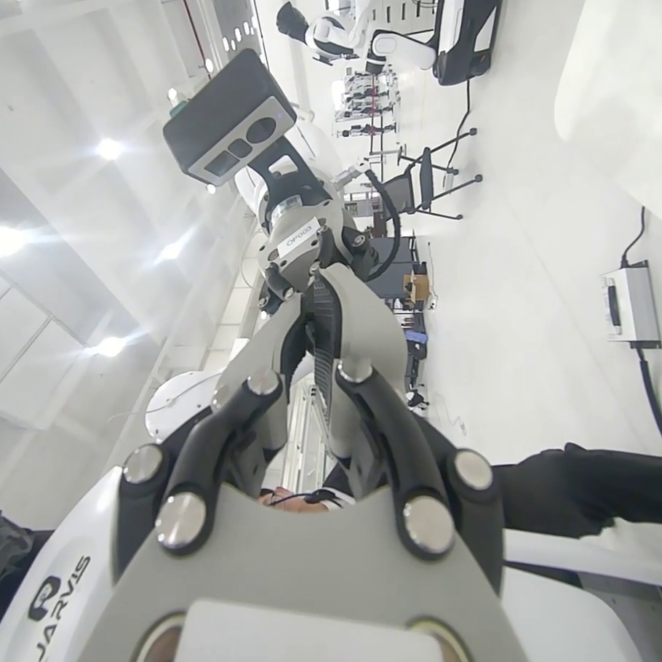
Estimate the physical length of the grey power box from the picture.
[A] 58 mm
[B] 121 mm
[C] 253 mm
[C] 253 mm
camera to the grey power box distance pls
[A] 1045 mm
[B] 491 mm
[A] 1045 mm
